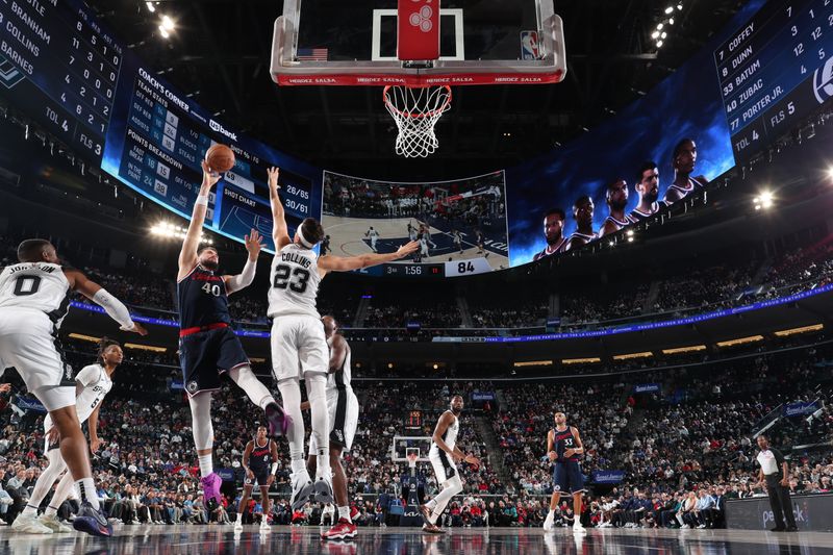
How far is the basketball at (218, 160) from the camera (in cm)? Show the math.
Edges: (219, 143), (219, 174)
Real size ≈ 29.1 cm
Size in the image = 174 - 143 = 31 px
Focal length ≈ 610 px
Depth = focal length * real size / size in the image = 610 * 29.1 / 31 = 572.6 cm
